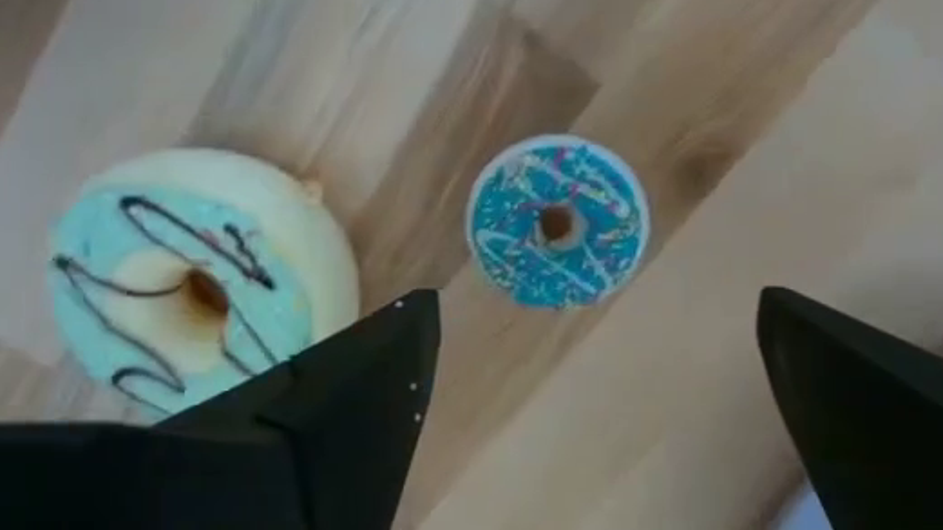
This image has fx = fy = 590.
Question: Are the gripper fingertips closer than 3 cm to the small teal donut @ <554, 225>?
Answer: No

